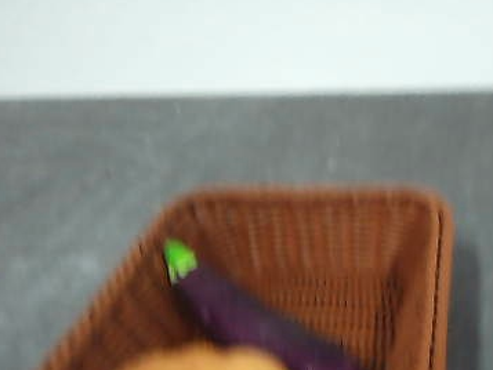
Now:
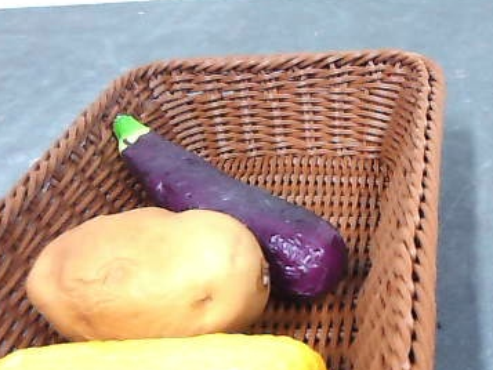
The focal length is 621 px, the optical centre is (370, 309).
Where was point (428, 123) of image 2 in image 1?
[439, 263]
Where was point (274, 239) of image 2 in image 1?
[304, 369]
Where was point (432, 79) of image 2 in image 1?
[443, 217]
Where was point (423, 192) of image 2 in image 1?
[433, 335]
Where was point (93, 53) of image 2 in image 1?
[135, 151]
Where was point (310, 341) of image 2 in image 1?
out of view
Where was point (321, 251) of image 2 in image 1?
out of view
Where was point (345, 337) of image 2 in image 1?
out of view
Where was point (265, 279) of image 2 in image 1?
out of view
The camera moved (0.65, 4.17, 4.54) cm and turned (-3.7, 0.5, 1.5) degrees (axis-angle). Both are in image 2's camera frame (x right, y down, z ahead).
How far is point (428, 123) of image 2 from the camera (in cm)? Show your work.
Match in image 1: (439, 263)
Lens distortion: small
Without the rotation = (439, 263) rotated by (3.7, -0.5, -1.5) degrees = (432, 221)
Disparity in y = 221 - 123 = 98 px
Pixels from centre = 221 - 309 = -88 px
Depth = (focal length · move down - pixels from centre · move ahead) / disparity = (621 · 4.17 - (-88) · 4.54) / 98 = (2589.57 - (-399.52)) / 98 = 2989.09 / 98 = 30.5 cm
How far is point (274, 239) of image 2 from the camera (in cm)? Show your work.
Match in image 1: (304, 369)
Lens distortion: small
Without the rotation = (304, 369) rotated by (3.7, -0.5, -1.5) degrees = (300, 331)
Disparity in y = 331 - 239 = 92 px
Pixels from centre = 331 - 309 = 22 px
Depth = (focal length · move down - pixels from centre · move ahead) / disparity = (621 · 4.17 - 22 · 4.54) / 92 = (2589.57 - 99.88) / 92 = 2489.69 / 92 = 27.1 cm
